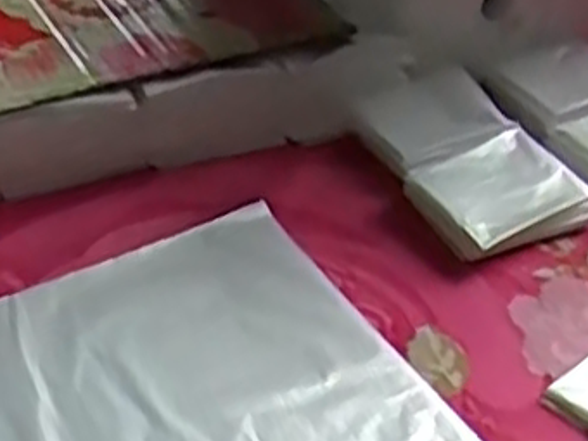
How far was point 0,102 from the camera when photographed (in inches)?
20.04

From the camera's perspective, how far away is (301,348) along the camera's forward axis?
479mm

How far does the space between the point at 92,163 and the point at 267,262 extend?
11.6 centimetres

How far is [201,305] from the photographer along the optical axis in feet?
1.65

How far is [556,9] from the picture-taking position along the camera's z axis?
640 millimetres

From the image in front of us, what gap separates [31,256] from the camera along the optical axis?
1.658 feet

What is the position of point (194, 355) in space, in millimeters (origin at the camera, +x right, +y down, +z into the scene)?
(-47, 64, 474)

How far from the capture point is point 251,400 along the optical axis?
18.04 inches

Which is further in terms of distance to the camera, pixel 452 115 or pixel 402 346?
pixel 452 115

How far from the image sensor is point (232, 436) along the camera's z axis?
0.44m

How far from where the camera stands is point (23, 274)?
0.50 metres

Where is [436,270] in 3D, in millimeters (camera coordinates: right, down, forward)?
(76, 27, 541)

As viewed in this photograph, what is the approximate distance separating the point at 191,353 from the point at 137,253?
74 millimetres

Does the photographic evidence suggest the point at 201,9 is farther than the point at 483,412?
Yes

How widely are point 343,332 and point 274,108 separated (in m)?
0.15

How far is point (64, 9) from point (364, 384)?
0.912ft

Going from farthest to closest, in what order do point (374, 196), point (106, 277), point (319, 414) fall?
1. point (374, 196)
2. point (106, 277)
3. point (319, 414)

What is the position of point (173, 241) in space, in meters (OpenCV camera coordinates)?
(-0.064, 0.011, 0.533)

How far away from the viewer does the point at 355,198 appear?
56.9cm

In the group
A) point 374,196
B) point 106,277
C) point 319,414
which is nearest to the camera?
point 319,414

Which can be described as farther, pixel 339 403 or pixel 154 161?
pixel 154 161

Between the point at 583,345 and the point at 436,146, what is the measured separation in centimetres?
14.1

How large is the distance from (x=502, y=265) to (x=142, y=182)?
0.20 metres
